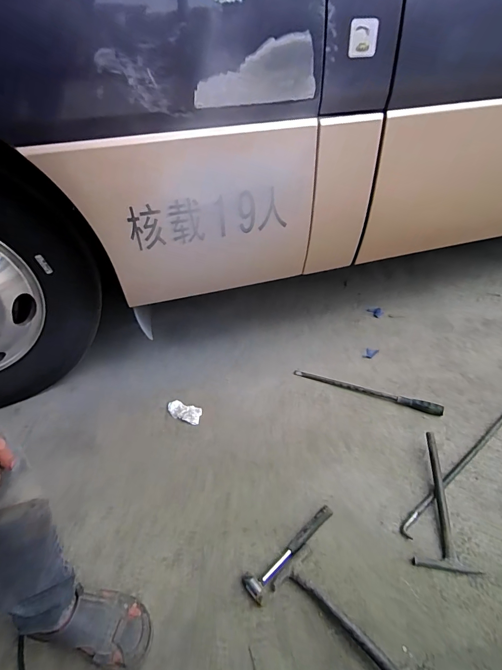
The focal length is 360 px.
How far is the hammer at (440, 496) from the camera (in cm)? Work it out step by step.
Edges: (426, 432), (476, 575)
Actual span across the line of sight ~ 34.2 cm
Apparent span = sqrt((476 - 426)**2 + (575 - 432)**2) = 151 px
Distance from the camera = focal length * actual span / apparent span = 360 * 34.2 / 151 = 81.5 cm
